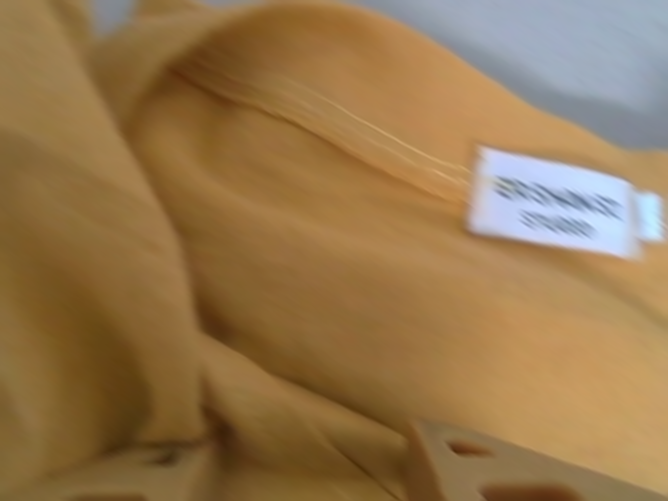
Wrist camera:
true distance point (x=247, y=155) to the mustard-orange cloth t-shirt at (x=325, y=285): 2.8 centimetres.
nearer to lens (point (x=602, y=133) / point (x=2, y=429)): Point (x=2, y=429).
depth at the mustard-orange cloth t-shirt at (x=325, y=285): 10.5 centimetres.
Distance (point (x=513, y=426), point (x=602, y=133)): 8.8 centimetres.
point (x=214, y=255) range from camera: 10.3 centimetres.
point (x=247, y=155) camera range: 10.9 centimetres.
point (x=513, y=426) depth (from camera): 11.4 centimetres.
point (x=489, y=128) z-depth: 12.3 centimetres.
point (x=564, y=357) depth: 12.0 centimetres.
